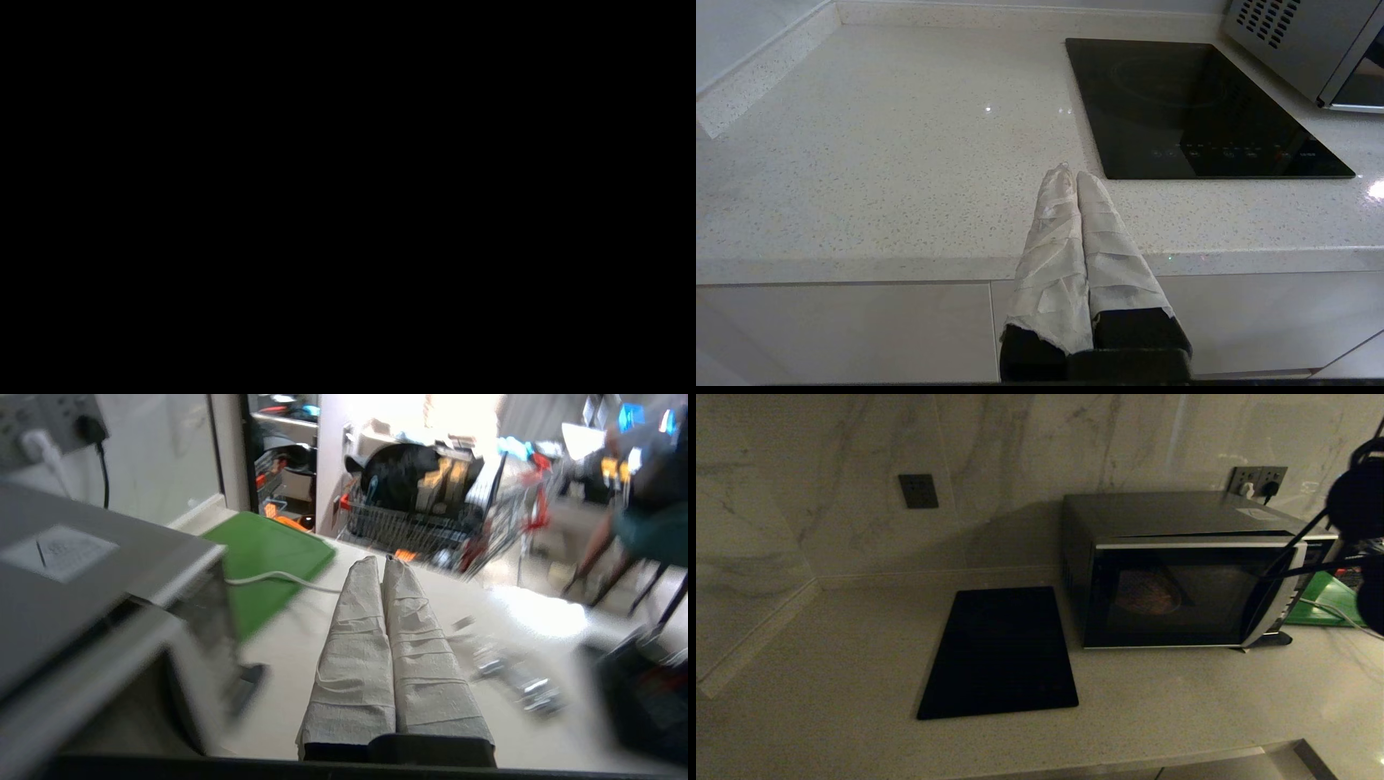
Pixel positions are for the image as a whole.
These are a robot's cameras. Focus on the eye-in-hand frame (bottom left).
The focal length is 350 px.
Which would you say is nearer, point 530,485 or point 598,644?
point 598,644

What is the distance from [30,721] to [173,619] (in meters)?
0.105

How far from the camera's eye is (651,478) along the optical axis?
5.244 feet

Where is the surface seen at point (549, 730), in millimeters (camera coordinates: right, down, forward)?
(321, 223, 539)

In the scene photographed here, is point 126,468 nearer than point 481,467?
Yes

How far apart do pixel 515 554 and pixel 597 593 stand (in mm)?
526

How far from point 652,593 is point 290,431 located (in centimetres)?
216.7

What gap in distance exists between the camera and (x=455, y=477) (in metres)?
1.222

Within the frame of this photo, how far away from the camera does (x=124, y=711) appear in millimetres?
263

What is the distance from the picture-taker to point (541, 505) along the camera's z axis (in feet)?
3.741

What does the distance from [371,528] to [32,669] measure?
3.813ft

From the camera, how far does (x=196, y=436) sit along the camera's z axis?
78.7 centimetres

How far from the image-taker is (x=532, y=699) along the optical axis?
578mm

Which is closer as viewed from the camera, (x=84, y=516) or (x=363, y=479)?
(x=84, y=516)

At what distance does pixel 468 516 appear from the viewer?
1.136 meters

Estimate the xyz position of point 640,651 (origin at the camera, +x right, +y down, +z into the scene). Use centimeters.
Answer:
(51.6, 10.9, 59.9)

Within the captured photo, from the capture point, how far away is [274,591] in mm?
713
